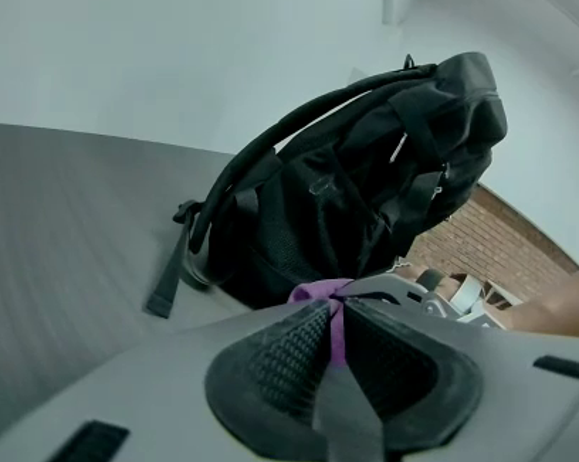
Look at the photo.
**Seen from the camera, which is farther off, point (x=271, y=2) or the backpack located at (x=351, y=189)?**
point (x=271, y=2)

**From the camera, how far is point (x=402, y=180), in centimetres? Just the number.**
21.4

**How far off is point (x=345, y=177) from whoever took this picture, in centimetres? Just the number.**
22.4

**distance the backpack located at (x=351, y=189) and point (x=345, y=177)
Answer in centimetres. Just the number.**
1.4

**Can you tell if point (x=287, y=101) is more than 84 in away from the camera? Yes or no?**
no

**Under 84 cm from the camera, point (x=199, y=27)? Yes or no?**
yes

